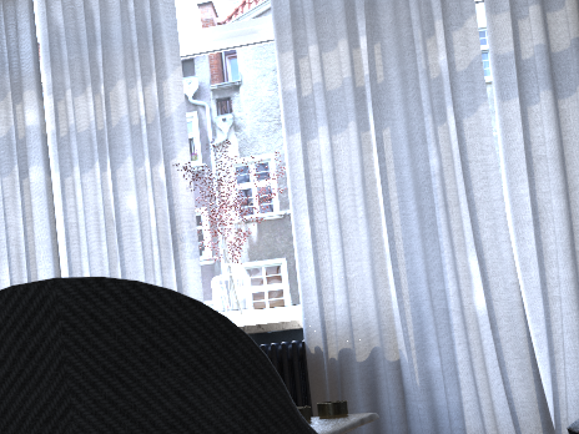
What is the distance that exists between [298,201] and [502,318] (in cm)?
98

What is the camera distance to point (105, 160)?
492cm

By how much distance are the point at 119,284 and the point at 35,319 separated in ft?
0.32

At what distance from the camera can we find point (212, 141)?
15.7ft

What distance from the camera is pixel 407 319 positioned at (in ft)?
14.8

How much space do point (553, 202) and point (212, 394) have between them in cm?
344

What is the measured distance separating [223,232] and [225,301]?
1.01 ft

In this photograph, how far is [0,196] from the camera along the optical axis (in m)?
5.13

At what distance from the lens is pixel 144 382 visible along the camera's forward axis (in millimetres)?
1190

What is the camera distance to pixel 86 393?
118cm

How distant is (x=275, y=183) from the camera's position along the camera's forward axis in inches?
203

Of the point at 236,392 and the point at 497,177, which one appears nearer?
the point at 236,392

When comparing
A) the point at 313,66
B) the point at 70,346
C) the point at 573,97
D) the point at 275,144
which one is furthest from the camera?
the point at 275,144

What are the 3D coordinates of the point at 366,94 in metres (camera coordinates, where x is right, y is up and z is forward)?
(0.32, 0.51, 4.65)

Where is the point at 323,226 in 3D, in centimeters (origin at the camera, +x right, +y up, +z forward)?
(14, -4, 464)

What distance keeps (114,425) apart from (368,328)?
136 inches

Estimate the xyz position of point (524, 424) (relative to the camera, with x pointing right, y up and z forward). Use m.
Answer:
(0.92, -0.81, 4.33)

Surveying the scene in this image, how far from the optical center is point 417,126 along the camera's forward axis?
15.0 ft

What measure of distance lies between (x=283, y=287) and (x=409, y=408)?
2.99 feet

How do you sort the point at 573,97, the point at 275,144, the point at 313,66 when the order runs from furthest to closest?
the point at 275,144 > the point at 313,66 > the point at 573,97

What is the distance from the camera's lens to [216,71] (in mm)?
5285

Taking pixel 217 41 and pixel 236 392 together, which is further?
pixel 217 41

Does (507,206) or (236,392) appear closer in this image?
(236,392)
